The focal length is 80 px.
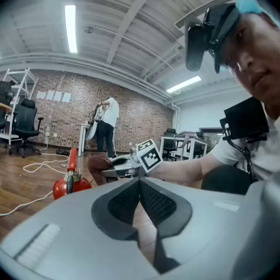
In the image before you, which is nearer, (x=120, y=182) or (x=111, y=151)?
(x=120, y=182)

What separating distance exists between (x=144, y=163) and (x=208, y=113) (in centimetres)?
340.8

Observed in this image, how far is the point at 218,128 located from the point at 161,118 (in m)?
2.128

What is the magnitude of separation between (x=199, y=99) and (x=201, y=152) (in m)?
2.067

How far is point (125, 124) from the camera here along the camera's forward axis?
2560mm

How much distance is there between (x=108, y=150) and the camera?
1.756m

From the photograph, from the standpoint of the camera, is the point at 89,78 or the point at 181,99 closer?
the point at 89,78

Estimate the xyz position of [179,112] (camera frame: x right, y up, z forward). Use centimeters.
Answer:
(173.8, 121.7, 330.2)

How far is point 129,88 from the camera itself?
255.0 centimetres

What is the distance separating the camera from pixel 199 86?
2210 millimetres

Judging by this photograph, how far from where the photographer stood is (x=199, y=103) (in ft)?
8.551

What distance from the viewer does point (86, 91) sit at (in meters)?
1.980

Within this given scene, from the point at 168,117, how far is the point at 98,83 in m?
2.991

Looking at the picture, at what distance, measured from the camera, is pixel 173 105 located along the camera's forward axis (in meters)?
3.105

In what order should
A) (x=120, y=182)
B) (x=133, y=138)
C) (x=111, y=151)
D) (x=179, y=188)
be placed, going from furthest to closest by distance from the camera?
(x=133, y=138), (x=111, y=151), (x=120, y=182), (x=179, y=188)

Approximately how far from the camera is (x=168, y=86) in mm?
2641

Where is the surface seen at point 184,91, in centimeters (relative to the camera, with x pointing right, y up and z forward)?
(171.7, 187.9, 263.4)

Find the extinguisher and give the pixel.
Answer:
(69, 183)
